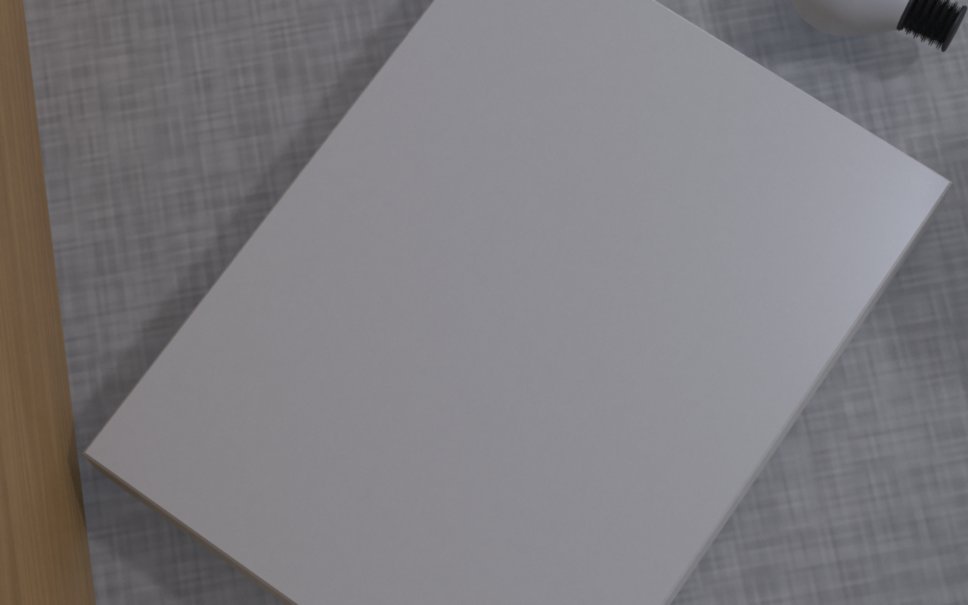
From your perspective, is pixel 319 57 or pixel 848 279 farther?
pixel 319 57

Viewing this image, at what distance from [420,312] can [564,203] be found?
57mm

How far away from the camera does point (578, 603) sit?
634mm

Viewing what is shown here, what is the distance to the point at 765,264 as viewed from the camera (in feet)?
2.18

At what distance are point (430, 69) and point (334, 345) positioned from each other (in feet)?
0.32

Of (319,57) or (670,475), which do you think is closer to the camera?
(670,475)

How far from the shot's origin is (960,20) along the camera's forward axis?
68.6cm

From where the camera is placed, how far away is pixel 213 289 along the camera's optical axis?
669 mm

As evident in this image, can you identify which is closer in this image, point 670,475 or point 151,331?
point 670,475

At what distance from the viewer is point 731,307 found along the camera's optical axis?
0.66 metres

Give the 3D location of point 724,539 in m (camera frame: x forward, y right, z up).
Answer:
(0.662, 0.074, -0.073)

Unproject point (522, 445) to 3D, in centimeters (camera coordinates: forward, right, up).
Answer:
(64.9, 1.2, -4.3)

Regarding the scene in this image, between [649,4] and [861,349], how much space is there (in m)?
0.13

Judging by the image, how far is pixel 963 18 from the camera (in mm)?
712

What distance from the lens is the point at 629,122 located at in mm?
680

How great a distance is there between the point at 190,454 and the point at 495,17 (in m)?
0.17

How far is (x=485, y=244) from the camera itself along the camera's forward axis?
0.67m

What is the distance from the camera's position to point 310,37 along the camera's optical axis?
2.364ft

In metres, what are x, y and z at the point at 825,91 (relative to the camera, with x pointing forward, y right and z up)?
(0.706, 0.112, 0.069)

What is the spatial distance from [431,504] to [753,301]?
0.12 metres

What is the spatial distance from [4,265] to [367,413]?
11.7 cm
